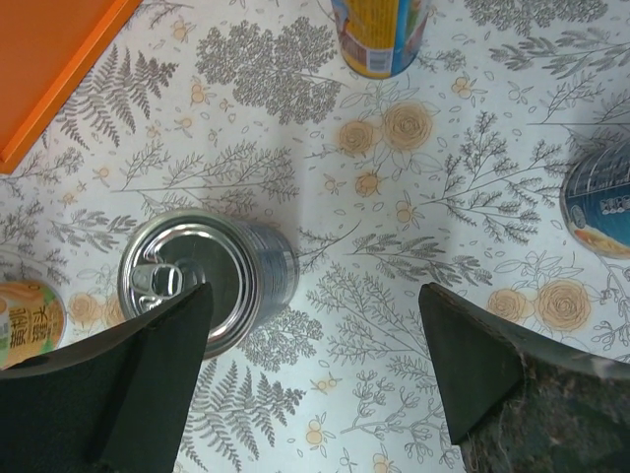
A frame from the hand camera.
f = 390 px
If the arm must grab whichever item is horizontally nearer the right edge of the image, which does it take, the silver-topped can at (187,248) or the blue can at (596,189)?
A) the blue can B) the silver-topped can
A

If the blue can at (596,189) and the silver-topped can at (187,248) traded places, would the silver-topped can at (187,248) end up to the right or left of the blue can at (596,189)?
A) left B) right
B

